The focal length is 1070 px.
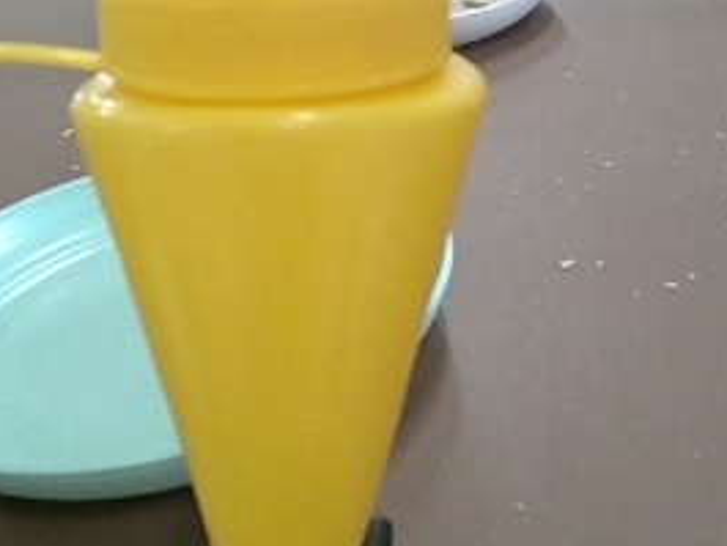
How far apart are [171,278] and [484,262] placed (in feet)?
1.00

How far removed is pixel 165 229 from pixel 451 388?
24.6 centimetres

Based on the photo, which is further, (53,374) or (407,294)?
(53,374)

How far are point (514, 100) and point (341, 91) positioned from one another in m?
0.45

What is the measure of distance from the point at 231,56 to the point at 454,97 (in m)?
0.02

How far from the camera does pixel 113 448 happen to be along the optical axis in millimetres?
318

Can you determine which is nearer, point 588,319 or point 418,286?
point 418,286

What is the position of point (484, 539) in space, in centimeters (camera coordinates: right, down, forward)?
(3.1, 6.8, 27.6)

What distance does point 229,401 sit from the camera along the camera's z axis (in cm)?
9.8

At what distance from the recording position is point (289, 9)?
0.09m

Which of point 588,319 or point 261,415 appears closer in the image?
point 261,415

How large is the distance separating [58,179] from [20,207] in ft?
0.29

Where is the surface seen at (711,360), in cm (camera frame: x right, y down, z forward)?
(10.7, 2.7, 32.6)

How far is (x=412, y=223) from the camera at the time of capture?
0.309 ft

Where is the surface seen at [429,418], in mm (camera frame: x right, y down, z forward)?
(20, 43, 321)

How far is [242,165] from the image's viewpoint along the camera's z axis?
88 millimetres

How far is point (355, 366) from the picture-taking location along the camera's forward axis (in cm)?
9.9

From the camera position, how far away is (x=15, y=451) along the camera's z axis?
32.0 cm

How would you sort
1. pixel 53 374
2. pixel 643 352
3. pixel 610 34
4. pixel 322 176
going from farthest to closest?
pixel 610 34 > pixel 53 374 > pixel 643 352 > pixel 322 176

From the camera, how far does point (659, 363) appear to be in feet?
1.07

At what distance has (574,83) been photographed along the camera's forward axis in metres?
0.54

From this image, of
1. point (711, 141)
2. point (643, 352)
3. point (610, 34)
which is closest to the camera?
point (643, 352)

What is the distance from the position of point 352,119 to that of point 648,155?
0.39 meters
